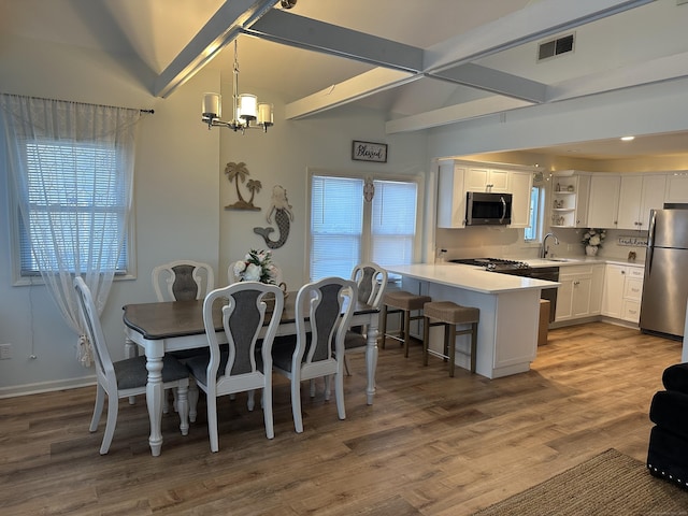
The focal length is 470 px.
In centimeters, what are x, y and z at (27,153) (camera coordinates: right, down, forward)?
(-235, -78, 353)

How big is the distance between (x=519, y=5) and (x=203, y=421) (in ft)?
14.6

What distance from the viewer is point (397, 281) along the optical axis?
18.7 ft

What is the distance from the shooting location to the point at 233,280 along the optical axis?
14.4ft

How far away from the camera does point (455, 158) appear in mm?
5629

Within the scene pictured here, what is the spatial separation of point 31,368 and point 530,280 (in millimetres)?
4475

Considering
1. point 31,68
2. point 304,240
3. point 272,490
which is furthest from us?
point 304,240

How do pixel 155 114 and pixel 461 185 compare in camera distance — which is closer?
pixel 155 114

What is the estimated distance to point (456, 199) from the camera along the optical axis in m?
5.67

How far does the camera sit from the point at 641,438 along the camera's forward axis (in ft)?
10.7

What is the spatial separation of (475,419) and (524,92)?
2493 mm

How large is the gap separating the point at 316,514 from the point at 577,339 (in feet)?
14.9

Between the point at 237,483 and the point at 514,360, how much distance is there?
2.86 metres

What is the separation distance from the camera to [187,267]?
3.96 metres

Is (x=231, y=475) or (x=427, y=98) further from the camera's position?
(x=427, y=98)

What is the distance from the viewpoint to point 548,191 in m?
6.77

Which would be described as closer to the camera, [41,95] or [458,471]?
[458,471]

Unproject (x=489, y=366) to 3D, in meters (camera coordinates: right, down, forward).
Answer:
(1.33, 0.99, 4.34)

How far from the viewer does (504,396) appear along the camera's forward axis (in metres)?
3.95

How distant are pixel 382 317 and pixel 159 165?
281 centimetres

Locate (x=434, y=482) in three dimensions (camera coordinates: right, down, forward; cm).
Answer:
(51, 126, 268)

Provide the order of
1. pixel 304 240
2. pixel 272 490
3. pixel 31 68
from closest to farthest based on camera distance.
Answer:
pixel 272 490 → pixel 31 68 → pixel 304 240

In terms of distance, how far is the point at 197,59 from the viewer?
3020mm
